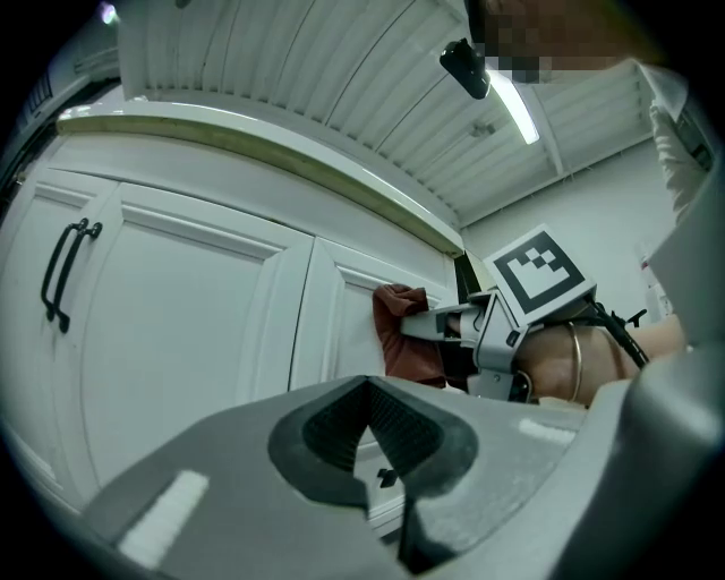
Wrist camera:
Tell me the distance between the camera and the spot at (488, 229). Give it in metres. -> 2.3m
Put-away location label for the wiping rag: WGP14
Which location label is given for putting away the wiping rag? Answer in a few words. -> Location WGP14
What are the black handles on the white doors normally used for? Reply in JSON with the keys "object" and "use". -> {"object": "black handles", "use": "pulling the cabinet doors open and closed"}
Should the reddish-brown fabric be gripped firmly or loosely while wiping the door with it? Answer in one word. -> Firmly
At what distance from the camera does the point seen at (403, 340) appear (metres)? -> 0.2m
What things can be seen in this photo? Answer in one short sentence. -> White cabinets with black handles, a reddish-brown cloth, a gripper with a black-and-white marker, a person's arm and a ceiling light are in view.
ok so the spot at (312, 274) and the spot at (389, 136), which one is further away from the camera in this shot -> the spot at (389, 136)
